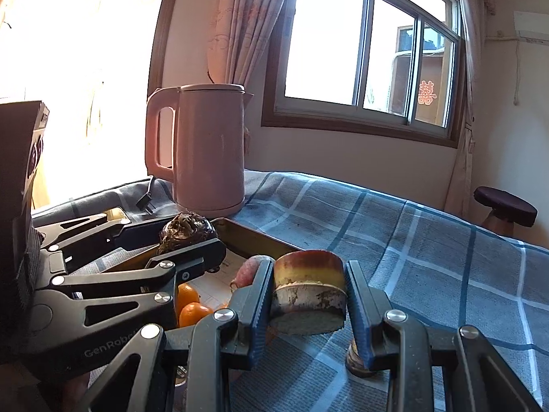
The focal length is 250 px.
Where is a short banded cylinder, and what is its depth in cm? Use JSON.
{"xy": [309, 291], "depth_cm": 9.3}
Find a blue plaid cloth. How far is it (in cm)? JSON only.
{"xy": [427, 248], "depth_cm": 34.5}
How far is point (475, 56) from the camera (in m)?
1.548
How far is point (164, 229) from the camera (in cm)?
15.2
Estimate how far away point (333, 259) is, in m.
0.106
